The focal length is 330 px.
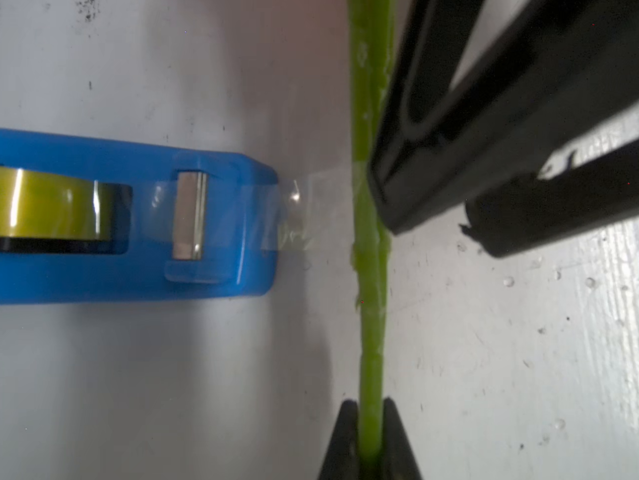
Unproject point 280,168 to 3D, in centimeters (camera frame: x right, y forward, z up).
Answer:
(-1.6, 14.8, 2.9)

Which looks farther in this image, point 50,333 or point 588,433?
point 50,333

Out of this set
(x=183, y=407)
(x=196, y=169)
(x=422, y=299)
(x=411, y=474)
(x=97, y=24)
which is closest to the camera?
(x=411, y=474)

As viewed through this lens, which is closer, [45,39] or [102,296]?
[102,296]

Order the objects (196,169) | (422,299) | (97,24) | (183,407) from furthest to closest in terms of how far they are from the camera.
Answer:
(97,24), (183,407), (422,299), (196,169)

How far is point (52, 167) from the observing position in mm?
122

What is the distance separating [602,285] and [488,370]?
5.2cm

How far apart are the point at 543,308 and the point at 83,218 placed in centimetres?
16.2

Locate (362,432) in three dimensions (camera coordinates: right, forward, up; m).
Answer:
(0.010, 0.076, -0.040)

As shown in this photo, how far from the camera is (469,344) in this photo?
0.404 feet

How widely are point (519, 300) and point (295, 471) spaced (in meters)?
0.107

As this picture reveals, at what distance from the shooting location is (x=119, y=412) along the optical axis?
15.9cm

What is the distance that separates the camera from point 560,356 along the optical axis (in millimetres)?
115

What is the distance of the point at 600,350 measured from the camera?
0.365 feet

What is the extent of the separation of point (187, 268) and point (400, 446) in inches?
2.90

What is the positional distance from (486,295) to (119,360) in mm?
157

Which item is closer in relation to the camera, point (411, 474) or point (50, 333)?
point (411, 474)

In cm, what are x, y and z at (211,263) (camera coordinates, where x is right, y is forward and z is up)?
(-3.3, 11.1, -0.6)

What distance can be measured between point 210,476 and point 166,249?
0.294 ft

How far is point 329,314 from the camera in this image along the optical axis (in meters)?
0.138

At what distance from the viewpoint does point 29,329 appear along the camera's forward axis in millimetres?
174

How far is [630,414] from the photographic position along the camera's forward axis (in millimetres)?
108

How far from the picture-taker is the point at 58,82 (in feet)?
0.589
